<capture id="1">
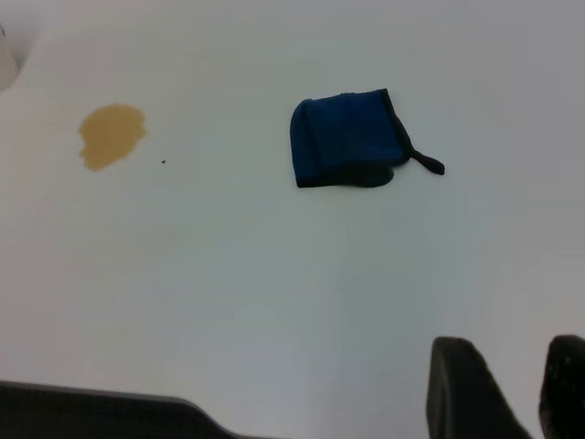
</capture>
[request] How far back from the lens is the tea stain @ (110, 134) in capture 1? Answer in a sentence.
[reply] The distance from the camera to the tea stain @ (110, 134) in capture 1 is 61.8 cm.
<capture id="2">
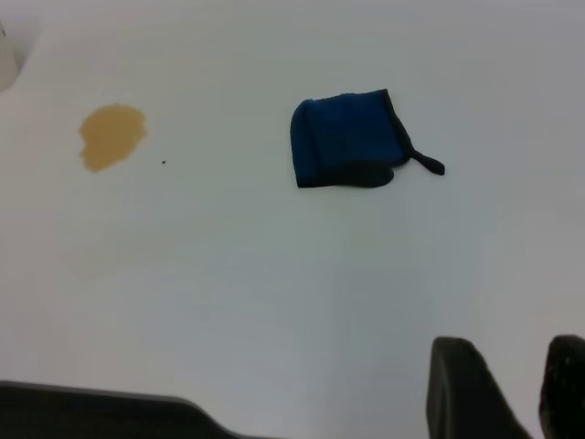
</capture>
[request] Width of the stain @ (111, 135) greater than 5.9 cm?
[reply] Yes
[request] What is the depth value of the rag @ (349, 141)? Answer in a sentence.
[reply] The estimated depth of the rag @ (349, 141) from the camera is 59.7 cm.
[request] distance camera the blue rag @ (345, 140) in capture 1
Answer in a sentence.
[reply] Judging by eye, the blue rag @ (345, 140) in capture 1 is 59.6 cm from the camera.
